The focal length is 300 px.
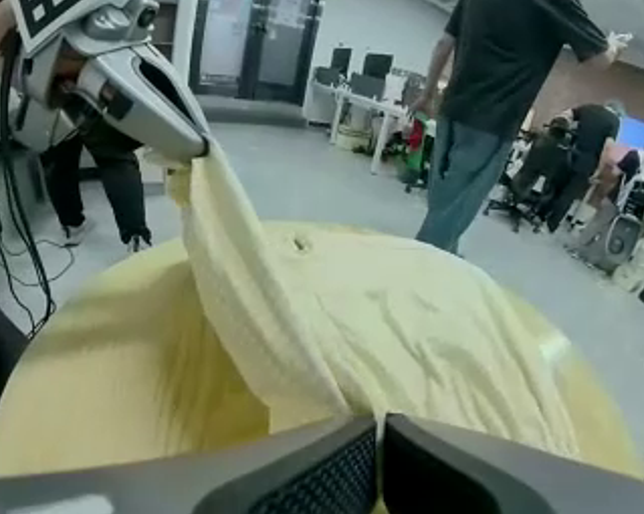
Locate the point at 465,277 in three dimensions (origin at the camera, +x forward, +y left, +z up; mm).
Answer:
(412, -209, -29)

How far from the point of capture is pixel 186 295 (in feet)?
1.03

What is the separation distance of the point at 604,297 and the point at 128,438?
307.4cm

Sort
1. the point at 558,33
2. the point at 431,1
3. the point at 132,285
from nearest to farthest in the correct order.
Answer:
the point at 132,285
the point at 558,33
the point at 431,1

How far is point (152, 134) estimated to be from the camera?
0.21m

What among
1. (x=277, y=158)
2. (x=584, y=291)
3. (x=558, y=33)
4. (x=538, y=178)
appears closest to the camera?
(x=558, y=33)

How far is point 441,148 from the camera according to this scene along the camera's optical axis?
115.9cm

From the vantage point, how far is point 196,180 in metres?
0.23

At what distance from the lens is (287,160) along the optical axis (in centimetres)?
338.0

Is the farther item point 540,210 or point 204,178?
point 540,210

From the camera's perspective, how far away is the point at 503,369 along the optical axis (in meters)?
0.25

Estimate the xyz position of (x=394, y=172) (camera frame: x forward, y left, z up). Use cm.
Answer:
(367.5, -88.6, 107.5)

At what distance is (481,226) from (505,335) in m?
2.74

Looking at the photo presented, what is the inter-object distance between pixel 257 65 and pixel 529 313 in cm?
562.0

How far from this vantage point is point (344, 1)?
4360mm

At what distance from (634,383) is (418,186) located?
278.3 centimetres

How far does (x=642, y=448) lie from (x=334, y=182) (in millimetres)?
3086

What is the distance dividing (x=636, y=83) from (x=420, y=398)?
17.277ft

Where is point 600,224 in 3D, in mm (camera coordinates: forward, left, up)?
(2248, -2736, 360)

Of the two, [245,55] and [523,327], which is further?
[245,55]

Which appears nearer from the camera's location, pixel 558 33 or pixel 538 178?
pixel 558 33

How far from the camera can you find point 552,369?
0.862 ft

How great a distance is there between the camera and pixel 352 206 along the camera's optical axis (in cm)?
256.0
